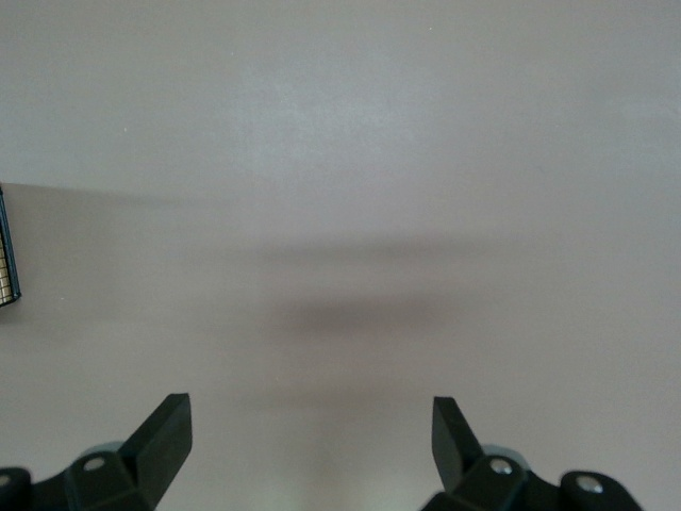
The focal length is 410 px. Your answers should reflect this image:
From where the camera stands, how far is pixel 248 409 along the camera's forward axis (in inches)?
23.08

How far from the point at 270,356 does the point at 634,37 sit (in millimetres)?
614

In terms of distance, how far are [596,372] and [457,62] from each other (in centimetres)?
46.6

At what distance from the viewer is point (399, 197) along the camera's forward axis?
1.747ft

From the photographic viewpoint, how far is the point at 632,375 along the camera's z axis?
1.909 feet

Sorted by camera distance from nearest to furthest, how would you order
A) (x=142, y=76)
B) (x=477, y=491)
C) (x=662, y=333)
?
1. (x=477, y=491)
2. (x=142, y=76)
3. (x=662, y=333)

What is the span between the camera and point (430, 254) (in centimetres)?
54.7

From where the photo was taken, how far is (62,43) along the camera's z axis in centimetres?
49.5

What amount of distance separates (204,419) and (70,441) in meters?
0.201

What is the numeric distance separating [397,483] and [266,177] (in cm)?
48.3

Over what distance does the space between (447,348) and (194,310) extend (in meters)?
0.352

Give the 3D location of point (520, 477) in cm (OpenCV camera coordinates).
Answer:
(4.4, 5.4, 10.1)

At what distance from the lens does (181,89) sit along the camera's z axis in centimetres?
50.6

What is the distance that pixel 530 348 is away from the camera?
573 millimetres

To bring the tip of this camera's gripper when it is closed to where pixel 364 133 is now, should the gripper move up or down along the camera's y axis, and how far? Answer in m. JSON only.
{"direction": "up", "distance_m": 0.215}

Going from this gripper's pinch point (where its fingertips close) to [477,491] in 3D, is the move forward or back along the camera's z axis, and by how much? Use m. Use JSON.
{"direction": "back", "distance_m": 0.068}

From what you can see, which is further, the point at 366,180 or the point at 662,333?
the point at 662,333

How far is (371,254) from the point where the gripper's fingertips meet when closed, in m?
0.391

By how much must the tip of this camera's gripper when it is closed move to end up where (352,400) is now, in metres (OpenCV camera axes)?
(0.024, 0.145, 0.421)

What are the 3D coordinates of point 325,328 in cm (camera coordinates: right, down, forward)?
(-2.5, 9.8, 56.5)

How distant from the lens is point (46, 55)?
49.8 centimetres

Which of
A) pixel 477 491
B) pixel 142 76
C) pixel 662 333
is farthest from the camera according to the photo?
pixel 662 333

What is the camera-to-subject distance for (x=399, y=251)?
0.546 meters

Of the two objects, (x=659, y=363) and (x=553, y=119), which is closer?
(x=553, y=119)

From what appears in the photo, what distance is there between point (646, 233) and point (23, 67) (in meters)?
0.821

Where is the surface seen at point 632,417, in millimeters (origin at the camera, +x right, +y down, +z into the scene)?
(422, 234, 594)
